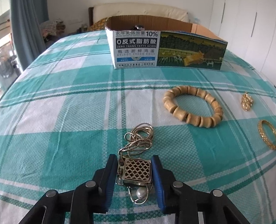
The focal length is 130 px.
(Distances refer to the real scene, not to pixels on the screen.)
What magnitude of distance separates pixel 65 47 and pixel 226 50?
2.353 ft

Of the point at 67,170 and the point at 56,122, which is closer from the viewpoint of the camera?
the point at 67,170

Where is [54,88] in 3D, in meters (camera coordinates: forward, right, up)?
(0.210, -0.152, 0.048)

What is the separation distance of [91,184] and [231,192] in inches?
5.40

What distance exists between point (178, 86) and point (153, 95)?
4.2 cm

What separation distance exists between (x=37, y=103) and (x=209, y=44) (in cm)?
36.0

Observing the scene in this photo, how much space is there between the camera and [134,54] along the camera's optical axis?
0.241 m

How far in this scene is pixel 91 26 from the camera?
1.725 m

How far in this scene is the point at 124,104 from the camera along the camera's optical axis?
182mm

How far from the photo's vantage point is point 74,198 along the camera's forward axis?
0.184 feet

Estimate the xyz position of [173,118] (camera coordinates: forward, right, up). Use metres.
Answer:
(0.167, 0.045, -0.008)

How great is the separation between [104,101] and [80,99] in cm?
3.8

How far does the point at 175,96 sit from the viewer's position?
19.8 centimetres

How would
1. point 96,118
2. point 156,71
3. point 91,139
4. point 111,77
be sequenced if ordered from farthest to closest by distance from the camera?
point 156,71 > point 111,77 > point 96,118 > point 91,139

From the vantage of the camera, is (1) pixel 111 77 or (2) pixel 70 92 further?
(1) pixel 111 77

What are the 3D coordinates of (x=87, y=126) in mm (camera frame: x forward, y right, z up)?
(150, -60, -17)

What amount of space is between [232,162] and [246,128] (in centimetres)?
7.9

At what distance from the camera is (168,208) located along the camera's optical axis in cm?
6.0

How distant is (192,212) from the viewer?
0.162 ft

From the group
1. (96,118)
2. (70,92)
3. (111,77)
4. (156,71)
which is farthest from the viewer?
(156,71)

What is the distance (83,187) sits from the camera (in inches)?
2.61

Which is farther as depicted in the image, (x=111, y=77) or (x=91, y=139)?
(x=111, y=77)

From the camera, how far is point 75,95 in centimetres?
19.4
